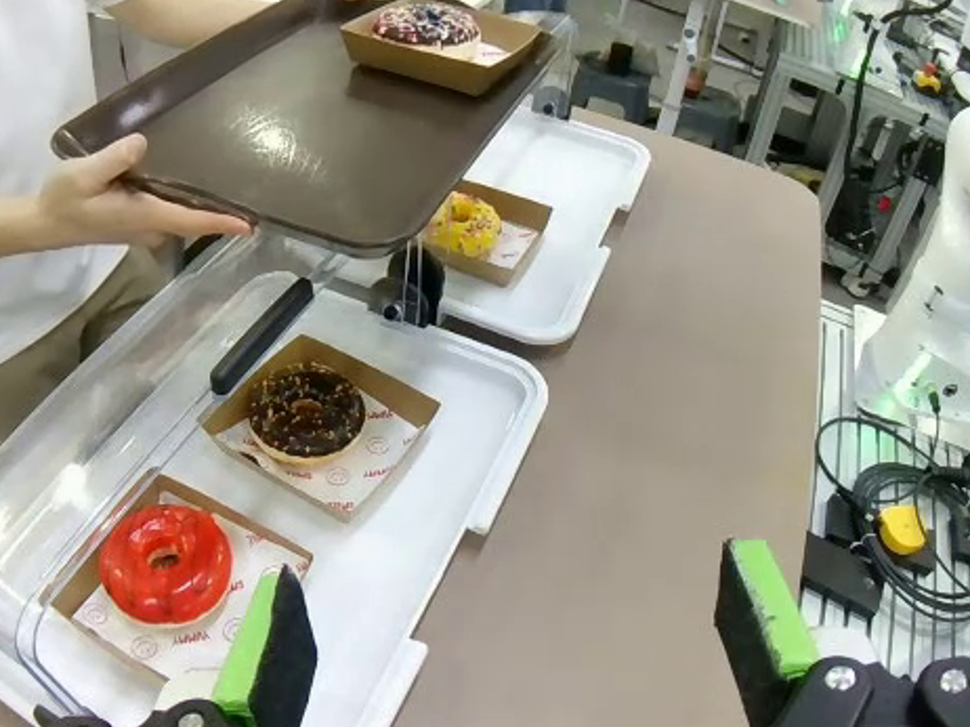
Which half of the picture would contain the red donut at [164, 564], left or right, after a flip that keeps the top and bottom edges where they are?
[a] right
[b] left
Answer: [a]
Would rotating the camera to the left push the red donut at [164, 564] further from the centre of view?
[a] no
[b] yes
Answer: [a]
